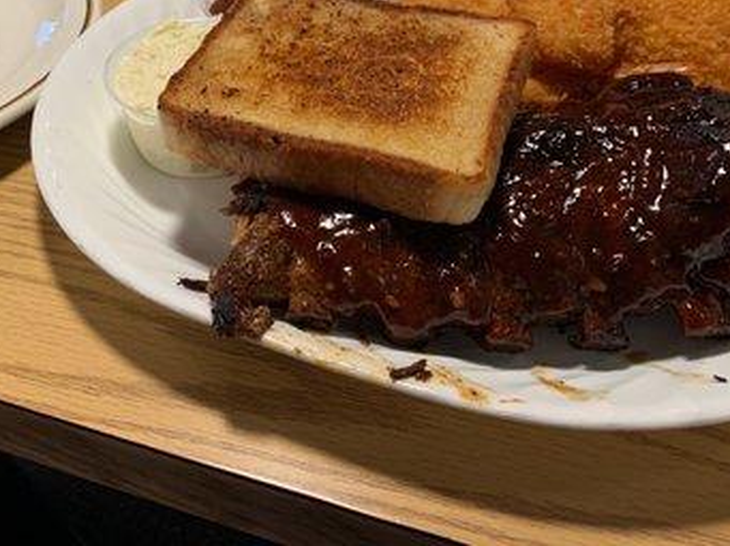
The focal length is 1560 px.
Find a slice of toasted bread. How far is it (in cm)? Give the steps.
Location: (352, 97)
Opposite edges: (168, 84), (514, 110)
Size in the image = √((514 - 168)² + (110 - 84)²) = 347 px
Actual size ≈ 14.1 cm
Depth = focal length × actual size / size in the image = 1560 × 14.1 / 347 = 63.4 cm
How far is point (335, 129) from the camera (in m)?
0.611
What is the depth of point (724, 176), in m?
0.573
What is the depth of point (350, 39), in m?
0.661
